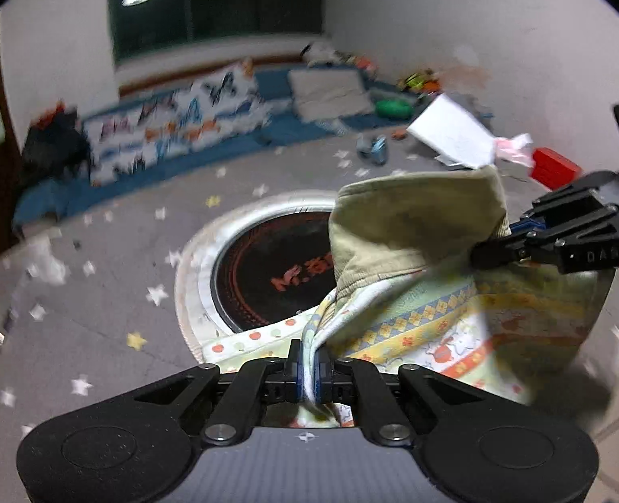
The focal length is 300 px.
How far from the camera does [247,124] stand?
1.74 metres

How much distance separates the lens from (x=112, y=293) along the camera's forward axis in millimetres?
288

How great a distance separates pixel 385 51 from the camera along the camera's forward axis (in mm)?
2072

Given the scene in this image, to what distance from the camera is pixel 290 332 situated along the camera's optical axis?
9.95 inches

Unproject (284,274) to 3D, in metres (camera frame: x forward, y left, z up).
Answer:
(0.316, 0.027, -0.025)

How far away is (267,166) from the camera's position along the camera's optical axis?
1.722 feet

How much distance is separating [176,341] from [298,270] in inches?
5.74

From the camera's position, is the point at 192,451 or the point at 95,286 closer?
the point at 192,451

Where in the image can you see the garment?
(447, 313)

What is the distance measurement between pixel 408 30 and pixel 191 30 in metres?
1.80

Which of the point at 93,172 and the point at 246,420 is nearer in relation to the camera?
the point at 246,420

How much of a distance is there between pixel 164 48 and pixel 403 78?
2.00 meters

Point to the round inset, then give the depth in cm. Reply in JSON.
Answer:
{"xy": [266, 268], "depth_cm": 32.3}

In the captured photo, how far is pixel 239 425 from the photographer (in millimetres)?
59

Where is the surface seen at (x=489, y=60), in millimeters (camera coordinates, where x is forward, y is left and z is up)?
(1395, -1169, 1286)

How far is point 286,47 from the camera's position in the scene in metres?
2.27

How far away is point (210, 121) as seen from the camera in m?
1.64

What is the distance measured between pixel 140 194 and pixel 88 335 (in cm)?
30.7
